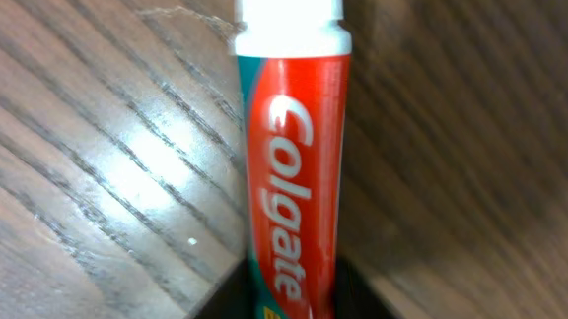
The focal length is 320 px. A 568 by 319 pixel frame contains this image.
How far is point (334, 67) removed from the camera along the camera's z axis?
0.199 feet

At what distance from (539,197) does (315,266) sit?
0.07 meters

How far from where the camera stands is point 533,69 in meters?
0.08

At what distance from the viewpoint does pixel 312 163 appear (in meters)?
0.07

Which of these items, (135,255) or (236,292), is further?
(135,255)

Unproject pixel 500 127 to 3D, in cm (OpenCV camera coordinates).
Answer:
(5.5, -0.8, 8.1)

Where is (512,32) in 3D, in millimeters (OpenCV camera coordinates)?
(53, -29, 73)

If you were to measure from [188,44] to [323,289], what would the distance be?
65 mm

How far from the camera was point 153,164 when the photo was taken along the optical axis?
86 mm

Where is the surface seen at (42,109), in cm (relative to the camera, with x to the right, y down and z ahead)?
(-6.2, -1.3, 8.1)

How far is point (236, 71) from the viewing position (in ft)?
0.25

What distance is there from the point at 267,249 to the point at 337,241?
29 millimetres

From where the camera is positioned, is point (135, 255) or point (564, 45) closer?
point (564, 45)

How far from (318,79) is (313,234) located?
0.106 ft

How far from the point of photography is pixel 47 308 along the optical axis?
0.10m

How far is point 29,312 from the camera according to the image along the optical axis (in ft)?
0.34

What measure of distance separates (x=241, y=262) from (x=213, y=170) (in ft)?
0.09

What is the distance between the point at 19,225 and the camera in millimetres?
93

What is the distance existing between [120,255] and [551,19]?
128 millimetres

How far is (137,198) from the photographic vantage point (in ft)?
0.29

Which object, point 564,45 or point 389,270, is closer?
point 564,45
